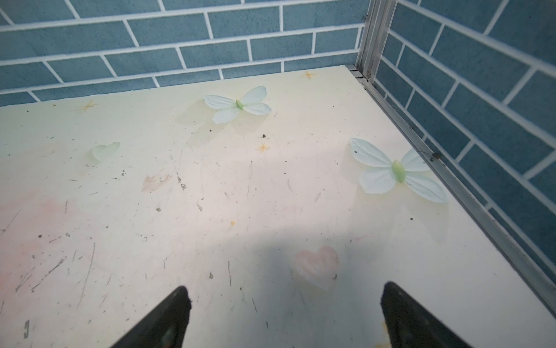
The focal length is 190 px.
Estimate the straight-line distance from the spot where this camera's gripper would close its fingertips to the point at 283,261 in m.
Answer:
0.073

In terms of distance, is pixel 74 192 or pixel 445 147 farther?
pixel 445 147

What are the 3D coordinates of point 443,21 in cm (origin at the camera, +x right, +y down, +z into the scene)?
(20.9, -19.6, 25.5)

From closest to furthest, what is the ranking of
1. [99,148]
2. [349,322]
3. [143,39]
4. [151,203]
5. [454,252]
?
[349,322], [454,252], [151,203], [99,148], [143,39]

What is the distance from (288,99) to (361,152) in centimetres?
14.7

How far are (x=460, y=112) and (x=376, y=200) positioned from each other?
17.7cm

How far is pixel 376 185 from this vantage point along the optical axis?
0.211m

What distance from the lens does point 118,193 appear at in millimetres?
215

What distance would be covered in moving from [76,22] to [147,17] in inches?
4.05

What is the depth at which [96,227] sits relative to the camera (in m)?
0.191

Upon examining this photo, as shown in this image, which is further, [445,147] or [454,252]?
[445,147]

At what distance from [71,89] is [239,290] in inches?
18.92

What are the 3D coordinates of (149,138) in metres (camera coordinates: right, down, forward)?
(-0.185, -0.057, 0.271)

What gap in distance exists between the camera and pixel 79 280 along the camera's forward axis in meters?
0.163

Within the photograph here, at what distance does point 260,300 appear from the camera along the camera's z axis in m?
0.149

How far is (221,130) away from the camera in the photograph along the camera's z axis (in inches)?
10.81

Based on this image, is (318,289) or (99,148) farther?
(99,148)

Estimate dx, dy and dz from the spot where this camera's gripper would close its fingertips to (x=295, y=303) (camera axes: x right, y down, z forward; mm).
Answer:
(11, 35, 53)

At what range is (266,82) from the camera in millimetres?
354

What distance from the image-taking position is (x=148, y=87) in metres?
0.384

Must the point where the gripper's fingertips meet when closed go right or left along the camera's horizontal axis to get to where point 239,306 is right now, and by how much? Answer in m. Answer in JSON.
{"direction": "left", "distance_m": 0.032}

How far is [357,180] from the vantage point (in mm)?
215

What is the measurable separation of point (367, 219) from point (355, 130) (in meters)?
0.128

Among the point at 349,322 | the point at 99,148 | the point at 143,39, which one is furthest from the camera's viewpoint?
the point at 143,39

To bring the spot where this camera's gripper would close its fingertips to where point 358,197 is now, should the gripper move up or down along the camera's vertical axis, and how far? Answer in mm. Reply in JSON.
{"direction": "up", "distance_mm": 36}

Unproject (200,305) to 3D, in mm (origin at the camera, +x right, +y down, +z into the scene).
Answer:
(-63, 87, 148)

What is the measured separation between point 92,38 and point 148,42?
8.1 cm
